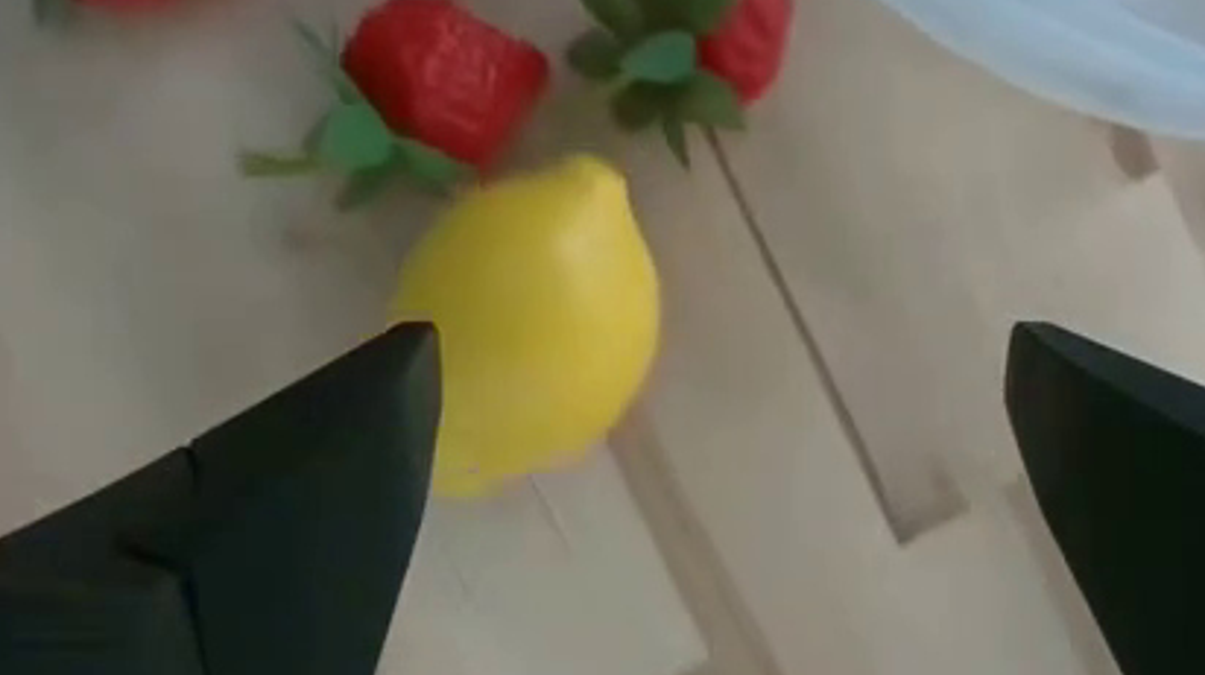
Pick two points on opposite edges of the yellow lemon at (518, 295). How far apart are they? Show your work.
Physical span: about 4.8 cm
Edges: (483, 184), (570, 457)
Apparent span = sqrt((570 - 483)^2 + (457 - 184)^2) = 287 px
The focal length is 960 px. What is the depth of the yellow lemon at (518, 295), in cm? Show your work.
Distance from the camera = focal length * physical span / apparent span = 960 * 4.8 / 287 = 16.1 cm
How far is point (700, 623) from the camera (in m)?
0.187
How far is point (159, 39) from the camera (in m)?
0.172
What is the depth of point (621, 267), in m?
0.156
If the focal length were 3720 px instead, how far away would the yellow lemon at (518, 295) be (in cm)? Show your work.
Distance from the camera = focal length * physical span / apparent span = 3720 * 4.8 / 287 = 62.2 cm
